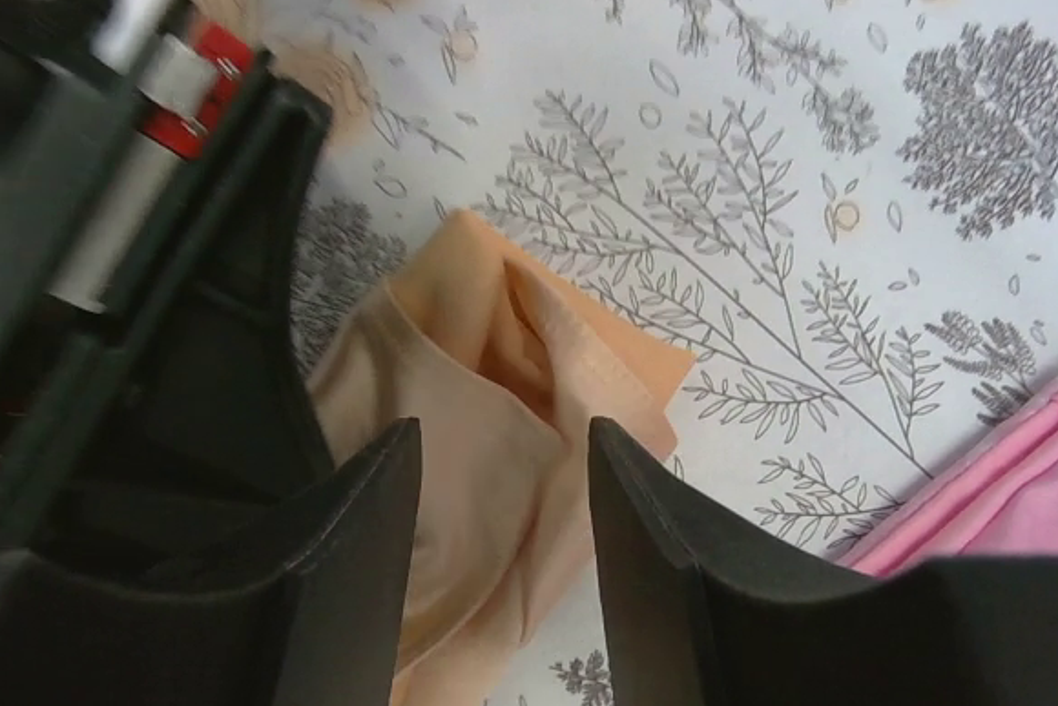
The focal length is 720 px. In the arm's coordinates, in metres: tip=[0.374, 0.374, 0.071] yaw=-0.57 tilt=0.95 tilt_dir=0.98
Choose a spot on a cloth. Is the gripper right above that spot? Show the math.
Cloth: at (475, 343)
Going straight down, the gripper lands at: (500, 429)
Gap right in the picture ≈ -0.007 m
Gap up in the picture ≈ 0.022 m
Picture right, in the arm's axes = (cos(yaw), sin(yaw)) = (cos(-0.57), sin(-0.57)) = (0.842, -0.540)
Picture up, in the arm's axes = (-sin(yaw), cos(yaw)) = (0.540, 0.842)
Move = gap right * picture right + gap up * picture up = -0.007 * (0.842, -0.540) + 0.022 * (0.540, 0.842) = (0.006, 0.022) m
Goal = tip + move = (0.374, 0.374) + (0.006, 0.022) = (0.380, 0.396) m
Distance to move = sqrt(0.006^2 + 0.022^2) = 0.023 m
Lined up (within 0.02 m)? 0.023 >= 0.02, so no
